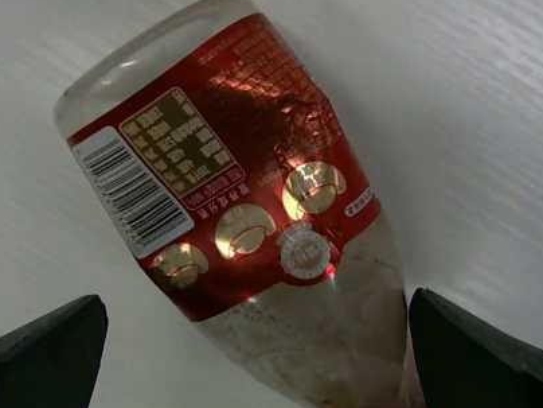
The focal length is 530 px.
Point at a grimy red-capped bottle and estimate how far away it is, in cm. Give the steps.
Position in the image: (211, 148)
Edges: (191, 320), (380, 208)
Apparent span = sqrt((380 - 191)**2 + (320 - 208)**2) = 220 px
Actual span ~ 5.1 cm
Depth = focal length * actual span / apparent span = 530 * 5.1 / 220 = 12.3 cm
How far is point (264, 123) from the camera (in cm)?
11.2
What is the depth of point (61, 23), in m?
0.159
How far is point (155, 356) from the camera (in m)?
0.197
